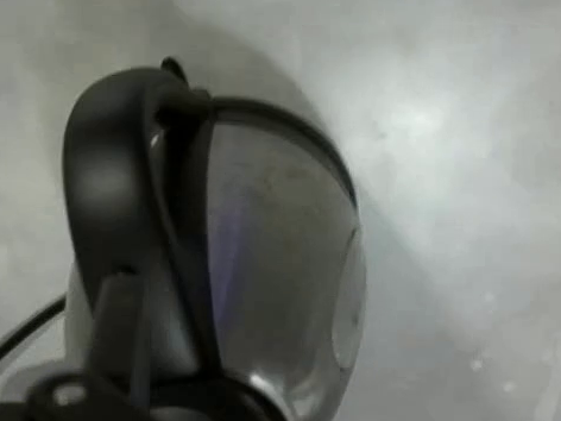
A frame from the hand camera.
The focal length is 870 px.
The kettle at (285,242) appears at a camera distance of 40 centimetres.
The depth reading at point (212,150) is 42 centimetres.
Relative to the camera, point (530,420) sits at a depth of 61 centimetres.
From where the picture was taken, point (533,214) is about 54 centimetres away.
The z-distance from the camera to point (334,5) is 49 centimetres.
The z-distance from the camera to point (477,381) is 60 centimetres.
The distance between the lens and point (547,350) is 59 centimetres.
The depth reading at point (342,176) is 52 centimetres.
